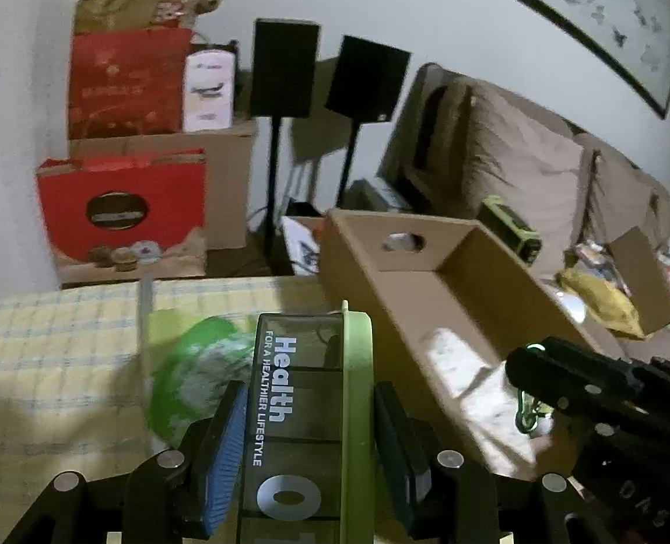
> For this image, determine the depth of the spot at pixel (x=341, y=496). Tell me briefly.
Estimated at 9.2 centimetres.
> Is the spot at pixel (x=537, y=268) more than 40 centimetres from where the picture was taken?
Yes
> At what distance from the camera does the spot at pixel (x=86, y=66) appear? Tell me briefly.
It's roughly 44.4 centimetres from the lens.
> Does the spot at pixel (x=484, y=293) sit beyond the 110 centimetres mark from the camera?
No
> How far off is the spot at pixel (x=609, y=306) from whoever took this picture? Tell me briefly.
88.9 centimetres.
